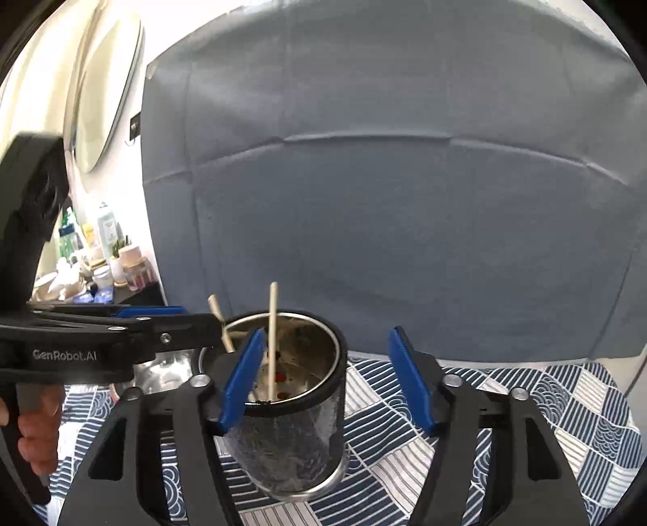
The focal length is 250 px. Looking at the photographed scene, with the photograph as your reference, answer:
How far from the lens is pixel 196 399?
2.44 inches

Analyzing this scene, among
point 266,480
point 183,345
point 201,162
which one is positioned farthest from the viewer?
point 201,162

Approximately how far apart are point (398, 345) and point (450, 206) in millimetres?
222

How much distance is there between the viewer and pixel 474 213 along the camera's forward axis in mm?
246

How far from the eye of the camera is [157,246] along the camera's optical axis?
46.8 cm

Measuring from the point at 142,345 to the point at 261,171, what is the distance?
290 millimetres

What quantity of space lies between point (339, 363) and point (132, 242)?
0.640 meters

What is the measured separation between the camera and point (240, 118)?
0.981 ft

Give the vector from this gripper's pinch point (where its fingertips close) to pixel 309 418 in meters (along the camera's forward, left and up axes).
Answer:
(-0.007, 0.008, -0.047)

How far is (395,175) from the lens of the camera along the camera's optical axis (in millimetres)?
264

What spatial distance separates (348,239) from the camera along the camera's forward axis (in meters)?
0.313

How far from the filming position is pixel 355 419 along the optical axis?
0.861 ft

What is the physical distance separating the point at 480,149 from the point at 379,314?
0.835 ft

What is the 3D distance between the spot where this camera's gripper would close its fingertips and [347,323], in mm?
238

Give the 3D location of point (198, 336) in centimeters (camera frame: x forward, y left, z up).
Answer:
(11.6, 6.5, -3.4)

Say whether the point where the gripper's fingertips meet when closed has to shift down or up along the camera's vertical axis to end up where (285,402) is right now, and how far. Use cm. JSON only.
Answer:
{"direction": "down", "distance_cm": 3.3}

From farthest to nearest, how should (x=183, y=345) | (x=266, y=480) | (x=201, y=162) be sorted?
1. (x=201, y=162)
2. (x=266, y=480)
3. (x=183, y=345)

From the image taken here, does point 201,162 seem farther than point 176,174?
No

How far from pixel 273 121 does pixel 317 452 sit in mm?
363

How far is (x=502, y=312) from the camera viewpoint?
271 mm

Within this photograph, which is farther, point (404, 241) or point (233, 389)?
point (404, 241)

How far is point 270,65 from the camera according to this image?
0.844ft

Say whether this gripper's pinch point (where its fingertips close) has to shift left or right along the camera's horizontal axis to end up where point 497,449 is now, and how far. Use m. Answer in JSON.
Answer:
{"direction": "right", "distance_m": 0.059}

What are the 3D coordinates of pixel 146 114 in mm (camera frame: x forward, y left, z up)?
(358, 383, 342)

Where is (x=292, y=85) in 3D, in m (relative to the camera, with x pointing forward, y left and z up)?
(0.260, 0.040, 0.246)

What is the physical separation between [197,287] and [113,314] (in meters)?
0.350

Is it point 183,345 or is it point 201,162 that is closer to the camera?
point 183,345
